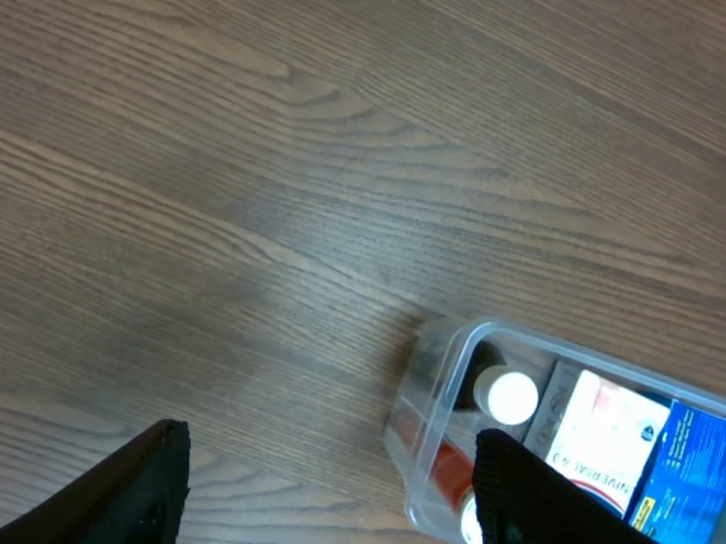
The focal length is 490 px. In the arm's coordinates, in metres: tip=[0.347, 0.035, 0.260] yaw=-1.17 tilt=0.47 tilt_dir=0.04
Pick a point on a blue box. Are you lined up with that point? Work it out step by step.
Blue box: at (676, 514)
Where the gripper would land: (263, 312)
Offset right in the image ≈ 0.317 m
Offset up in the image ≈ -0.158 m
Image right, in the arm's axes = (cos(yaw), sin(yaw)) = (cos(-1.17), sin(-1.17)) = (0.390, -0.921)
Image up, in the arm's axes = (-sin(yaw), cos(yaw)) = (0.921, 0.390)
Move = offset right * image right + offset up * image up = 0.317 * (0.390, -0.921) + (-0.158) * (0.921, 0.390) = (-0.022, -0.354) m
Goal = tip + move = (0.347, 0.035) + (-0.022, -0.354) = (0.325, -0.319) m
Length of the move = sqrt((-0.022)^2 + (-0.354)^2) = 0.355 m
Lined up (within 0.02 m)? 0.355 >= 0.02, so no
